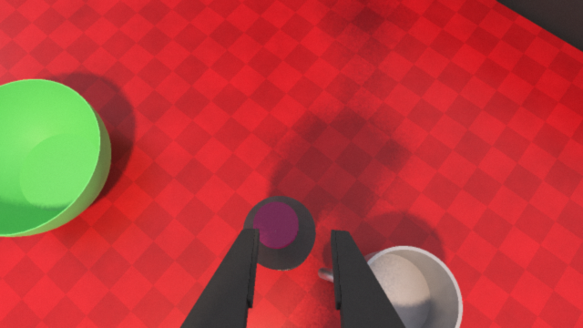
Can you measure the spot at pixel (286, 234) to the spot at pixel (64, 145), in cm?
31.7 cm

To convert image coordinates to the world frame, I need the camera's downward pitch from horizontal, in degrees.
74°

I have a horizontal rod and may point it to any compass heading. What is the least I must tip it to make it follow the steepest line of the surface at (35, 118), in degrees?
52°

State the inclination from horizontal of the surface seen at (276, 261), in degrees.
63°

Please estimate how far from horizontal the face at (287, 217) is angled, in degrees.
0°

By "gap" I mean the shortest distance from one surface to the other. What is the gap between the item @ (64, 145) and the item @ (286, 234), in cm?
15.4 cm

